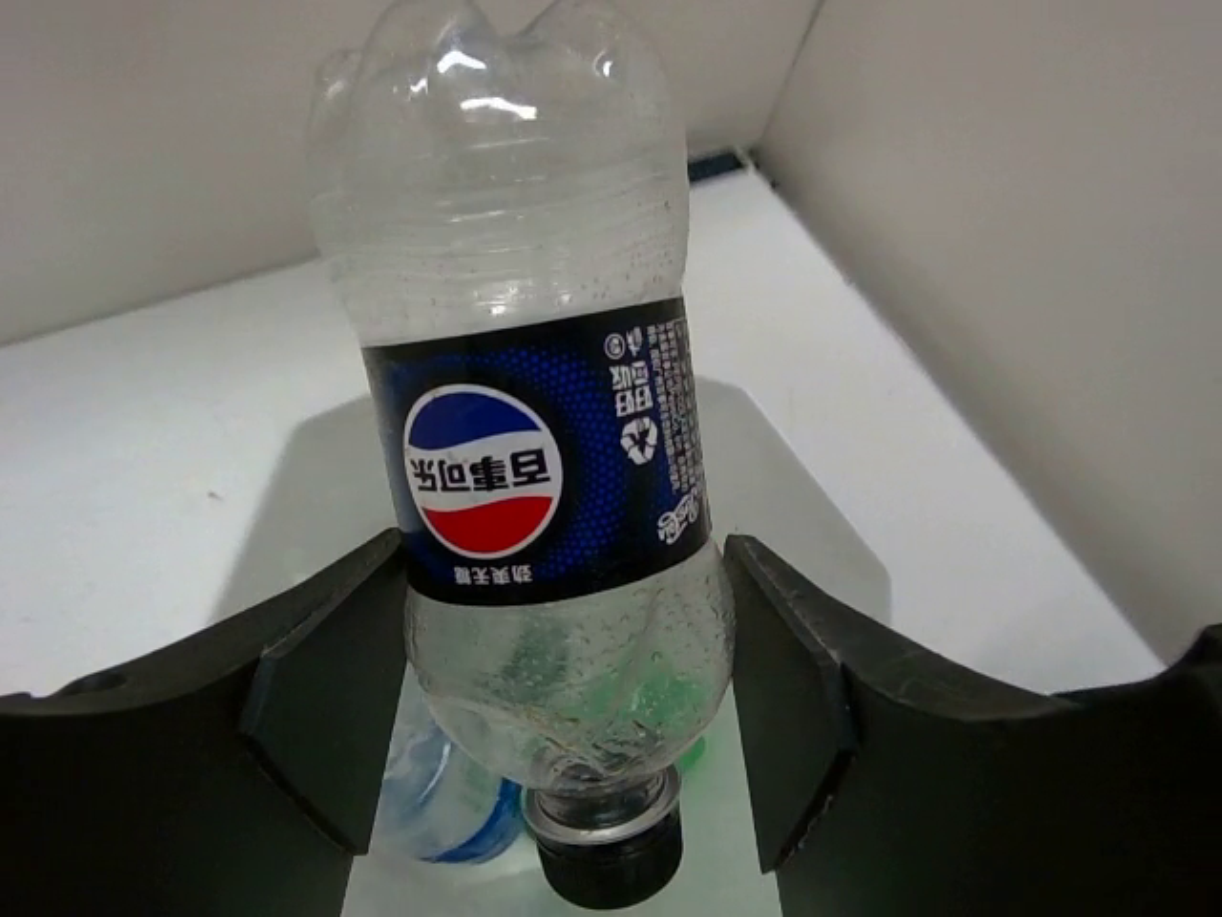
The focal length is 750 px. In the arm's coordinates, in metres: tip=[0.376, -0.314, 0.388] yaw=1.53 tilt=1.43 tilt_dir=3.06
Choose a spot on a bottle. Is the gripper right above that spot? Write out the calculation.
Bottle: pixel (499, 209)
Spot straight below the gripper: (569, 550)
Offset right in the picture ≈ -0.024 m
Offset up in the picture ≈ 0.026 m
Picture right, in the arm's axes = (cos(yaw), sin(yaw)) = (cos(1.53), sin(1.53)) = (0.041, 0.999)
Picture up, in the arm's axes = (-sin(yaw), cos(yaw)) = (-0.999, 0.041)
Move = offset right × picture right + offset up × picture up = -0.024 × (0.041, 0.999) + 0.026 × (-0.999, 0.041) = (-0.027, -0.023) m
Goal = tip + move = (0.376, -0.314) + (-0.027, -0.023) = (0.349, -0.337) m
Distance to move = √((-0.027)² + (-0.023)²) = 0.035 m
Lined up (within 0.02 m)? 0.035 ≥ 0.02, so no
